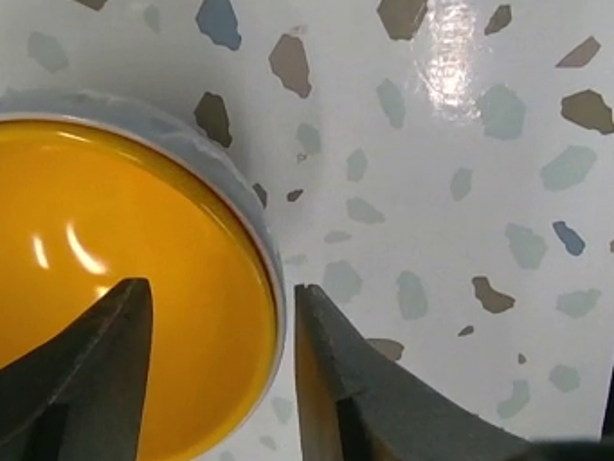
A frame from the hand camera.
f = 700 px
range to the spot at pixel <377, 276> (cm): 25.6
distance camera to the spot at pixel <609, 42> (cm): 21.7
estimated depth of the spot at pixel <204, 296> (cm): 20.6
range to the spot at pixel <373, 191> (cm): 24.0
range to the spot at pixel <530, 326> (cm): 26.8
